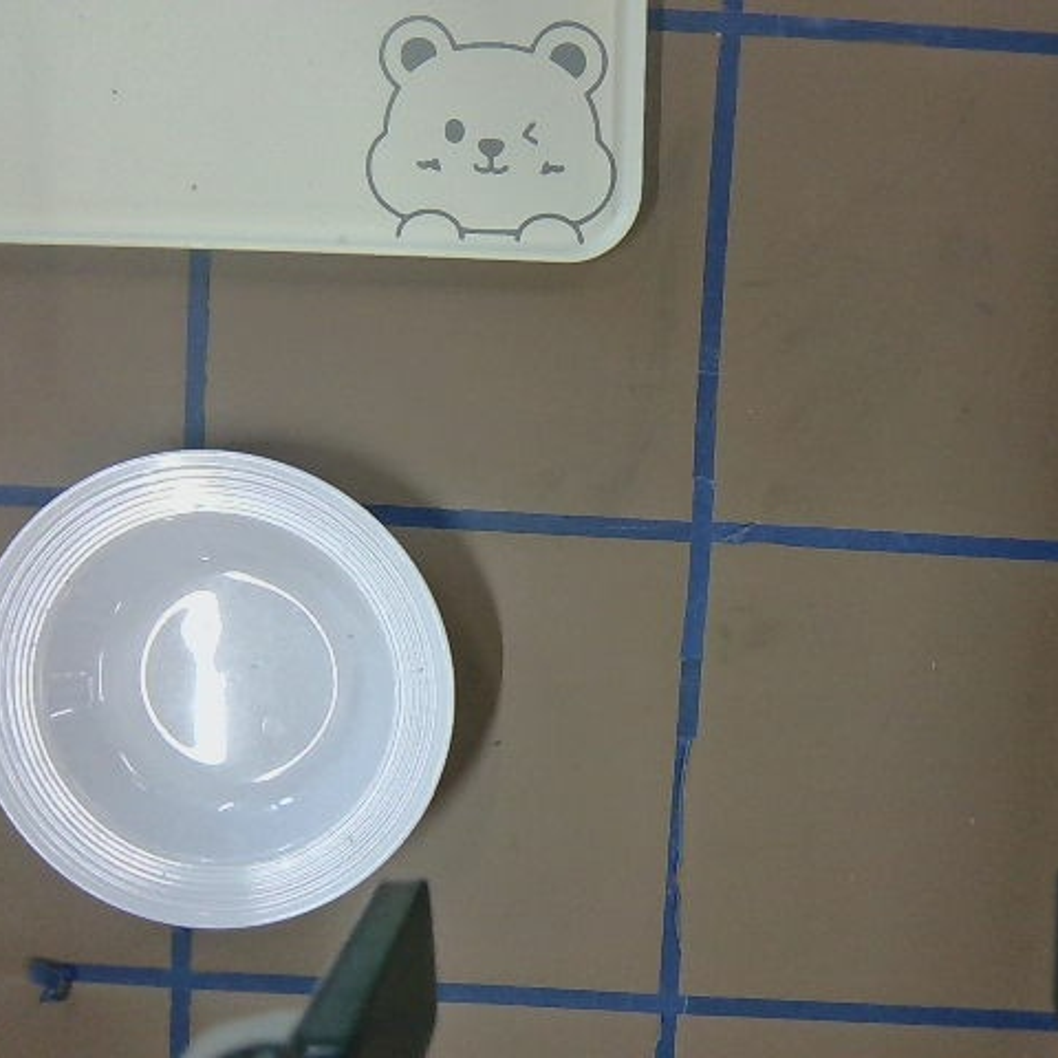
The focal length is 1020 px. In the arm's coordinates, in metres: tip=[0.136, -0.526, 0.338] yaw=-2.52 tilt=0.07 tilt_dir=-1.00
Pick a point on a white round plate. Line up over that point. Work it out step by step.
White round plate: pixel (208, 660)
Spot straight below the gripper: (687, 634)
Offset right in the picture ≈ -0.232 m
Offset up in the picture ≈ -0.008 m
Picture right, in the arm's axes = (cos(yaw), sin(yaw)) = (cos(-2.52), sin(-2.52)) = (-0.813, -0.582)
Picture up, in the arm's axes = (-sin(yaw), cos(yaw)) = (0.582, -0.813)
Move = offset right * picture right + offset up * picture up = -0.232 * (-0.813, -0.582) + (-0.008) * (0.582, -0.813) = (0.184, 0.142) m
Target = tip + move = (0.136, -0.526) + (0.184, 0.142) = (0.320, -0.384) m
Length of the move = sqrt(0.184^2 + 0.142^2) = 0.232 m
Lined up before the move (within 0.02 m)? 0.232 >= 0.02, so no
